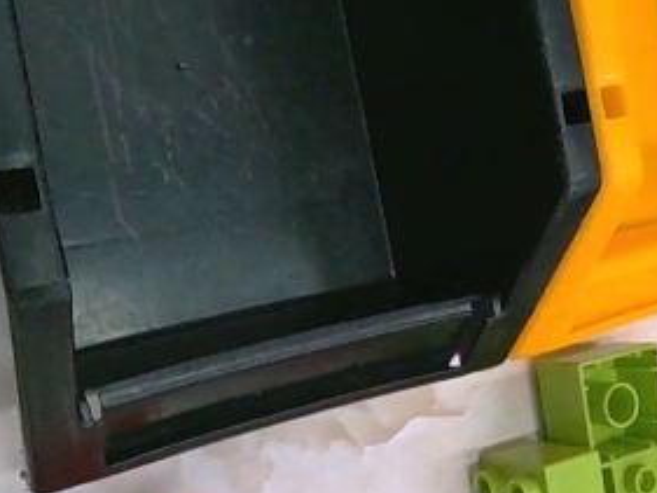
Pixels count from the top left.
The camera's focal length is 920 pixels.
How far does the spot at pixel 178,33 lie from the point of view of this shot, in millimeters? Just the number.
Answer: 239
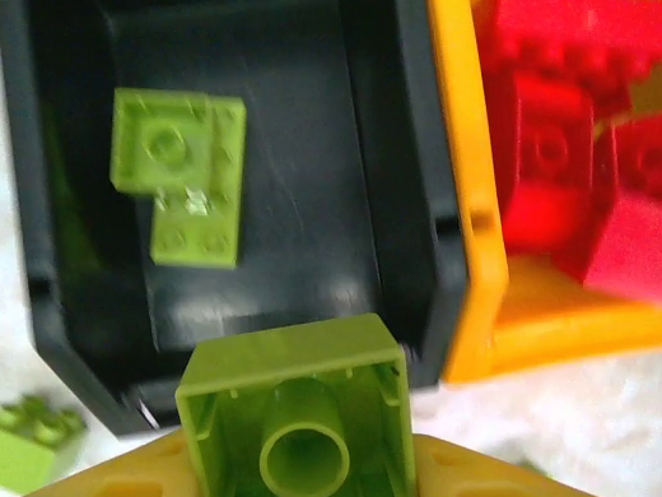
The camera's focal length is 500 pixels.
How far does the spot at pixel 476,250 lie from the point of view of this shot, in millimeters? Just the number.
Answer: 140
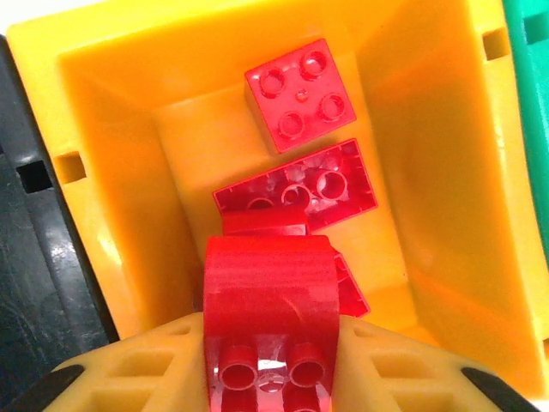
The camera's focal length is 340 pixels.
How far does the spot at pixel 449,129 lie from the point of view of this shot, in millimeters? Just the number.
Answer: 106
